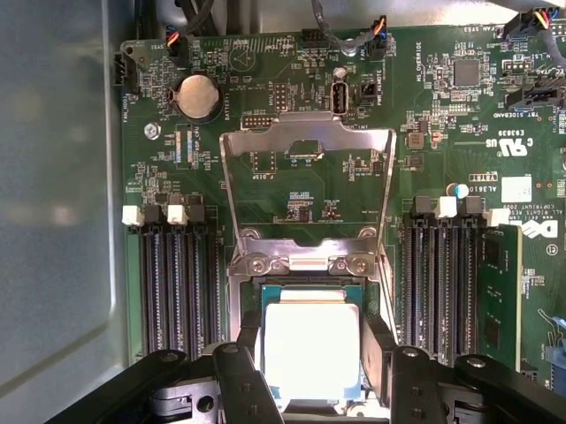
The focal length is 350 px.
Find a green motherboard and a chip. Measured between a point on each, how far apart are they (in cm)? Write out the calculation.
Green motherboard: at (440, 83), depth ≈ 15.7 cm
Chip: at (466, 68), depth ≈ 15.6 cm
Gap in the image plane ≈ 1.3 cm
Depth gap = 15.7 − 15.6 = 0.1 cm
Straight-line distance = √(gap in the image plane² + depth gap²) = √(1.3² + 0.1²) = 1.3 cm
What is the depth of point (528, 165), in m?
0.156
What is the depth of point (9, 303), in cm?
10.9
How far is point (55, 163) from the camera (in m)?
0.129
